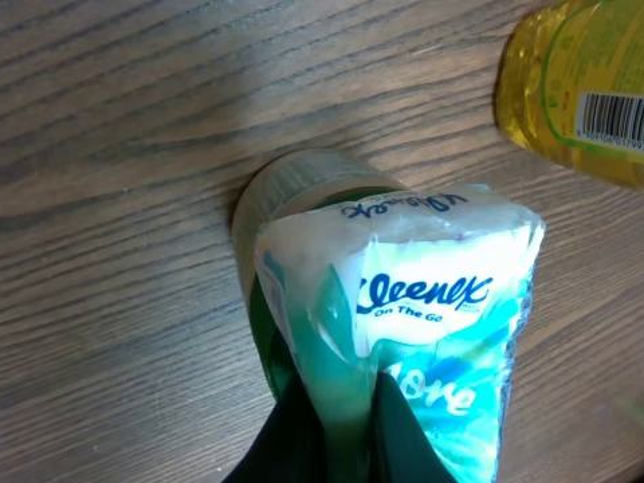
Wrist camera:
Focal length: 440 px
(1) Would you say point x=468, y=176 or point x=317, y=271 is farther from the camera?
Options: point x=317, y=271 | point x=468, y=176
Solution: point x=468, y=176
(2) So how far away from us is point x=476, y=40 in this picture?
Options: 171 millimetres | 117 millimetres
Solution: 171 millimetres
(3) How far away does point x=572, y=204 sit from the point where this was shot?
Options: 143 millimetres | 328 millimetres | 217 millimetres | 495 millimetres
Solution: 217 millimetres
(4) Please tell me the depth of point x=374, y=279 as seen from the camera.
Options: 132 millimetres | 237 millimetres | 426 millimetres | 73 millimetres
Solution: 73 millimetres
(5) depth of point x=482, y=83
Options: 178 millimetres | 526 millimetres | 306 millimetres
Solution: 178 millimetres
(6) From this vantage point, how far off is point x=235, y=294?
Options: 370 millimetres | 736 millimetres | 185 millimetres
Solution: 185 millimetres
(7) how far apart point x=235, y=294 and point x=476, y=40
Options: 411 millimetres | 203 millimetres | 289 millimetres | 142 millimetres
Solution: 142 millimetres
